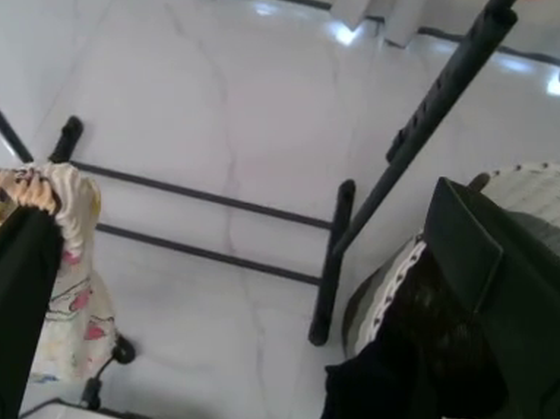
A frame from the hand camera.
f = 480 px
**What depth does the camera see the point at (265,275) at (mm)? Digits only.**
1097

**Measure how far the point at (513,140) and the point at (263,218) are from each other. In mm, please. Digits only.**
710

**What distance is there between the point at (367,345) and the point at (265,275) (mm)? Digits only.**
502

**How much is the distance from the point at (370,0) to the point at (127,256) (mm)? Digits only.**
935

**What depth would a depth sensor at the camera report for the point at (127,256) (mm)? Digits only.**
1068

